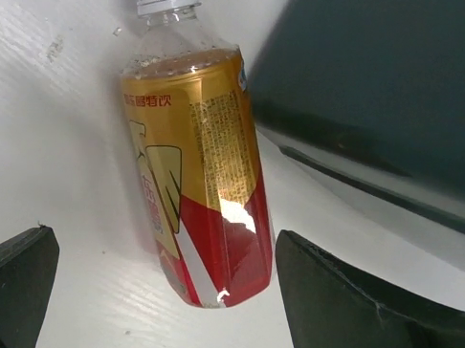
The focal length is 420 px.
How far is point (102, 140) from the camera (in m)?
0.248
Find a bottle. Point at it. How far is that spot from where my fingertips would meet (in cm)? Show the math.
Where the fingertips would meet: pixel (164, 236), depth ≈ 14.9 cm
Bottle: pixel (188, 106), depth ≈ 19.7 cm
Forward = object depth - fingertip depth = 19.7 - 14.9 = 4.8 cm
Right of the fingertips ≈ 0.9 cm
Down from the fingertips ≈ -5.6 cm
Distance = √(forward² + right² + down²) = √(4.8² + 0.9² + (-5.6)²) = 7.4 cm
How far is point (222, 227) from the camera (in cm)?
22.3
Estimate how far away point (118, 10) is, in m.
0.229
